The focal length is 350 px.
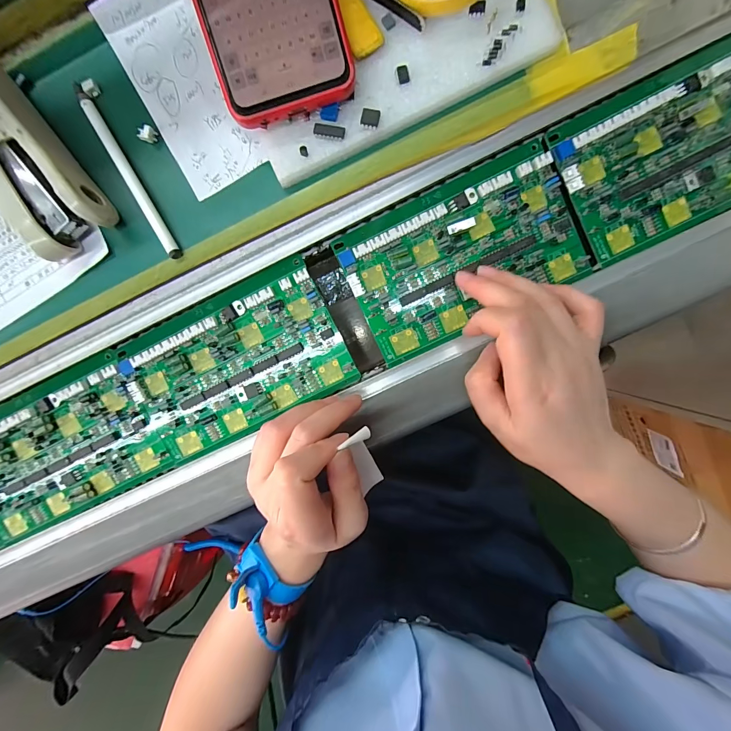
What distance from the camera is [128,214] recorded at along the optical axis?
0.232m

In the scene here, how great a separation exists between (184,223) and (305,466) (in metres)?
0.183

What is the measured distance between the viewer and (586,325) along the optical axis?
200mm

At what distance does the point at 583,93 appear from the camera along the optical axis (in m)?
0.220

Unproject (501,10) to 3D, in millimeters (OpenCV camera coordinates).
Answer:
(80, -208, 202)

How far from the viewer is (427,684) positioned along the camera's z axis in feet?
0.648

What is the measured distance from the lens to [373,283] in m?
0.244

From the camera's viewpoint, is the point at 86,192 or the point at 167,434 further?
the point at 167,434

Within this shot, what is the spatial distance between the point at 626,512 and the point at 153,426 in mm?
331

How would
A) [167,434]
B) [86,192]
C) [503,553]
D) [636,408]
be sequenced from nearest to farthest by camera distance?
1. [86,192]
2. [167,434]
3. [503,553]
4. [636,408]

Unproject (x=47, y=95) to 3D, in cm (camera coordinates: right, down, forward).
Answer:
(-21.2, -18.0, 23.0)

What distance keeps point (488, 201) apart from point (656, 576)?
11.50 inches

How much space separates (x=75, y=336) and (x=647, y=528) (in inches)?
15.98

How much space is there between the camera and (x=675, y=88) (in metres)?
0.220

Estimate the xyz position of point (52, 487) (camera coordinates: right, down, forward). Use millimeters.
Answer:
(-239, 93, 264)

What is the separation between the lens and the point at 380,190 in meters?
0.230

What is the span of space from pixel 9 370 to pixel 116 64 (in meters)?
0.222

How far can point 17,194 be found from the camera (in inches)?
8.36

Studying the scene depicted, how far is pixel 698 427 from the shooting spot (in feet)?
2.140

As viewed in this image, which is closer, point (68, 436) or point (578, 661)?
point (578, 661)

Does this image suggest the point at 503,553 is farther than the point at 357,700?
Yes

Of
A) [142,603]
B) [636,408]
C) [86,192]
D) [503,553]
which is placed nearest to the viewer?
[86,192]

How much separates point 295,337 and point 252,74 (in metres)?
0.156
